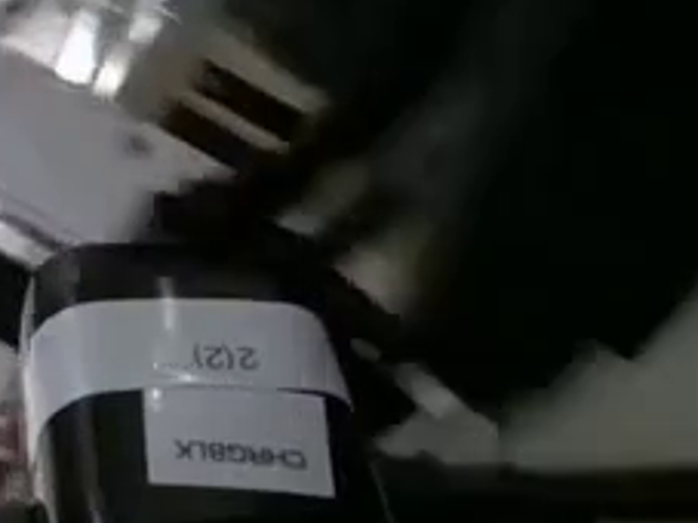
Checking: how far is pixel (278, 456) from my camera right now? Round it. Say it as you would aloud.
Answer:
four inches
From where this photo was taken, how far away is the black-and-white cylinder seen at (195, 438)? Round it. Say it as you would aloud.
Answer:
four inches
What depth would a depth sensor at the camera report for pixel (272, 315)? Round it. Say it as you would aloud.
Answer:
four inches
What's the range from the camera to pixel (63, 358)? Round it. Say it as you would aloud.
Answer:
four inches
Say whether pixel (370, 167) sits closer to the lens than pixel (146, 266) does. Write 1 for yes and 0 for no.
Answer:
0
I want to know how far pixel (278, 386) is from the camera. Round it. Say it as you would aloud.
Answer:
four inches
